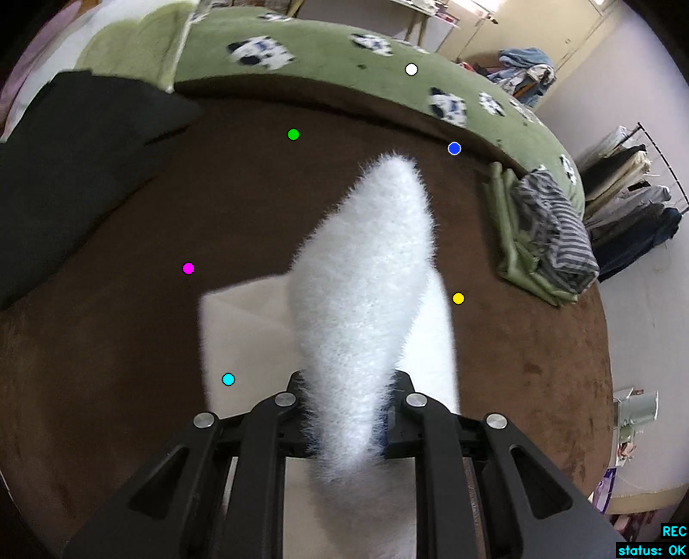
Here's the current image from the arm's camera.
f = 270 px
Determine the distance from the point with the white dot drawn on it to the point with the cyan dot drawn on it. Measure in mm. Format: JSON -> {"result_mm": 610}
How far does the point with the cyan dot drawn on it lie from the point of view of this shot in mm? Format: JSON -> {"result_mm": 219}
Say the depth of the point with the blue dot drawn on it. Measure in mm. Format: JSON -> {"result_mm": 513}
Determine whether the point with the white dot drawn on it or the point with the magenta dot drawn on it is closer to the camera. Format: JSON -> {"result": "point with the magenta dot drawn on it"}
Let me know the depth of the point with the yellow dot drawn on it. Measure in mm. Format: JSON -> {"result_mm": 367}
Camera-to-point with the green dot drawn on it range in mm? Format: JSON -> {"result_mm": 381}
